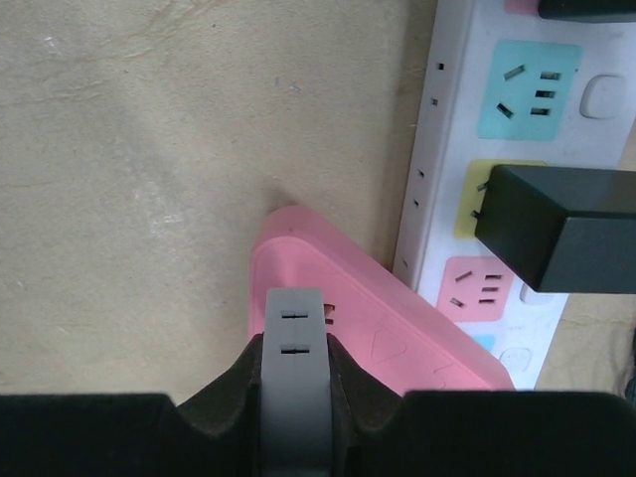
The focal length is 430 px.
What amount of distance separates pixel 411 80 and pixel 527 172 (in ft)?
0.19

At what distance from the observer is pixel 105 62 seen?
16.0cm

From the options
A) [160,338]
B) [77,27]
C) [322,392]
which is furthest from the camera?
[160,338]

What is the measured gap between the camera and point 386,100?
0.591 ft

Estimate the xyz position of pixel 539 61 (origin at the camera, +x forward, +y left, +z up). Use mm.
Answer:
(151, -76, 61)

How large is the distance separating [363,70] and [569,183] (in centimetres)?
8.8

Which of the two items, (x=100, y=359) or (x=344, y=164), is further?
(x=100, y=359)

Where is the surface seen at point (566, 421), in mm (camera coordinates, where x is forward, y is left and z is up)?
(33, -19, -14)

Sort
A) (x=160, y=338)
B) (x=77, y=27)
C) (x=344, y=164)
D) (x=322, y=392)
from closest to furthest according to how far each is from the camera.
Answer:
(x=322, y=392) → (x=77, y=27) → (x=344, y=164) → (x=160, y=338)

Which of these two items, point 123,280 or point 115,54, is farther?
point 123,280

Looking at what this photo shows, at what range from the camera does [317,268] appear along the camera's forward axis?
156 mm

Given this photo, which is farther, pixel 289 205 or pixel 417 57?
pixel 289 205

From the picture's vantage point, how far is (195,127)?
6.89 inches

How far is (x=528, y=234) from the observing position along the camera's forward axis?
5.87 inches

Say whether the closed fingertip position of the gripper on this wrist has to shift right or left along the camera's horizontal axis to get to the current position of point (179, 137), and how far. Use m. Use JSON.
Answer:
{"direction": "left", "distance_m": 0.050}

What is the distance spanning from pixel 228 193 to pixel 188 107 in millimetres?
39

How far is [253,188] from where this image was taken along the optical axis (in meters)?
0.19

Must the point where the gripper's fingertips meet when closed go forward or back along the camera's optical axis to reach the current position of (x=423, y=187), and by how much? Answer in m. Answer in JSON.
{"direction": "forward", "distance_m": 0.031}

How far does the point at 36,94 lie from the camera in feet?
0.53

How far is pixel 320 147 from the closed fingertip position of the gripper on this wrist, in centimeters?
7.8

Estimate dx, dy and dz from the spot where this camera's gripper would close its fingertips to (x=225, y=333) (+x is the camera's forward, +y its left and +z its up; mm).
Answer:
(77, 42, -22)

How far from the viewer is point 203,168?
0.18m

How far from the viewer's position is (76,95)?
0.16 meters

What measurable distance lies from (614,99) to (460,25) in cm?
6.6

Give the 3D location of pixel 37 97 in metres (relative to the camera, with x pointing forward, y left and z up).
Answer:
(0.162, 0.108, 0.054)

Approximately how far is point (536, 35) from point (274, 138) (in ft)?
0.33

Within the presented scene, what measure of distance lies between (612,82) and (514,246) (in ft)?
0.23
